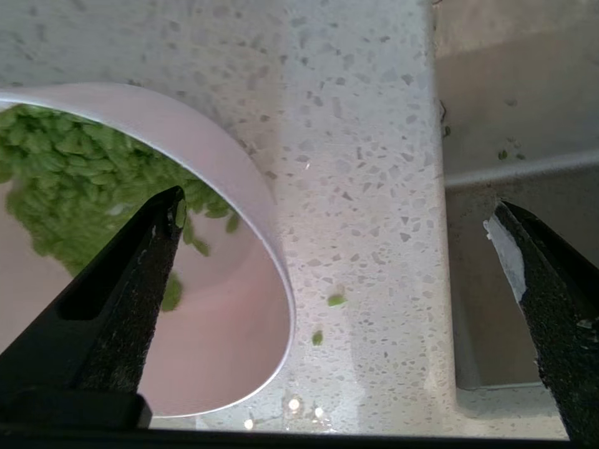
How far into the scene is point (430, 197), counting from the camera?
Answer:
It's roughly 14.8 centimeters from the lens.
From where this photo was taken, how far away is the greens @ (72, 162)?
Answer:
Approximately 14.2 centimeters.
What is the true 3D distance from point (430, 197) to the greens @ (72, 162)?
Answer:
12.9 centimeters
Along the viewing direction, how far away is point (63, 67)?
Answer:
I'd estimate 12.5 centimeters.
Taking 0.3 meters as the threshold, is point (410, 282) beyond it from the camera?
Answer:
no
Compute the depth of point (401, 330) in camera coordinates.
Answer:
18.3 centimeters from the camera.
